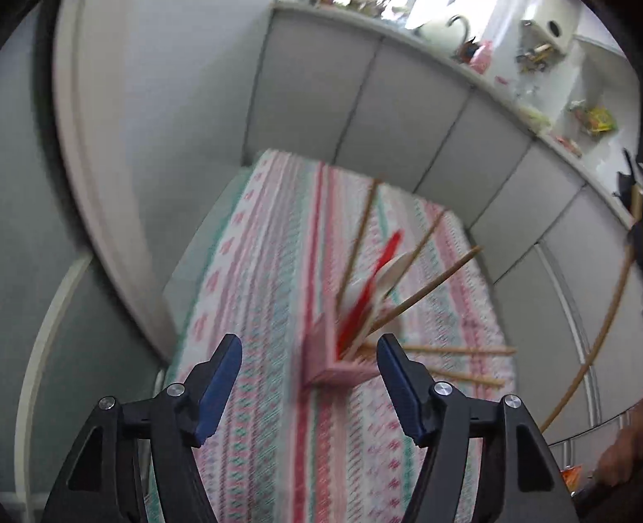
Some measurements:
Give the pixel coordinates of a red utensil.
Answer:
(370,285)
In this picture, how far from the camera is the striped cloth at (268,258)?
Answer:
394 millimetres
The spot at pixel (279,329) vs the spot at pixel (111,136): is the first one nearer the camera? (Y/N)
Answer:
N
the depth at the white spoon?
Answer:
221 millimetres
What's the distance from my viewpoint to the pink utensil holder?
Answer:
213 millimetres
